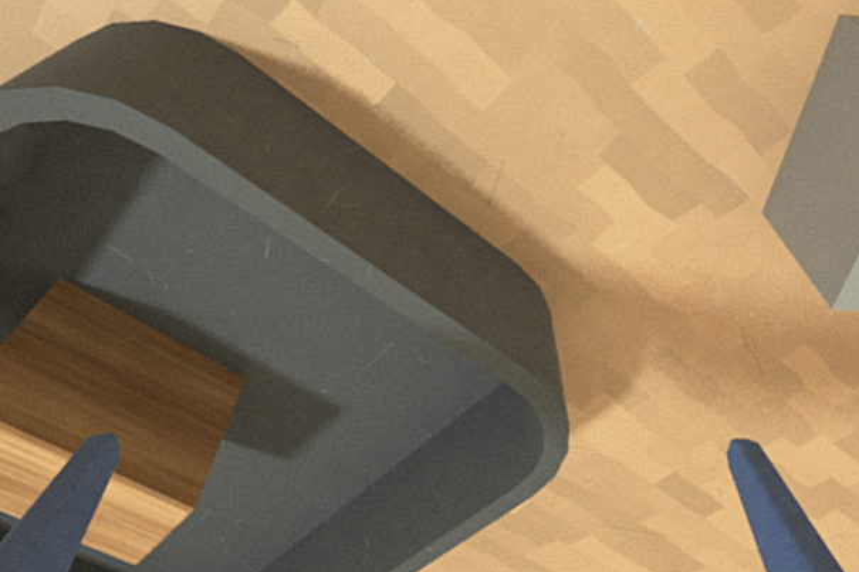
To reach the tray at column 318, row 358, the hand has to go left.
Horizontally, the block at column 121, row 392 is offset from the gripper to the left.
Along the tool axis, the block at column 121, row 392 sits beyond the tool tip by 2.4 inches.
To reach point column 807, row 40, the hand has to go right.
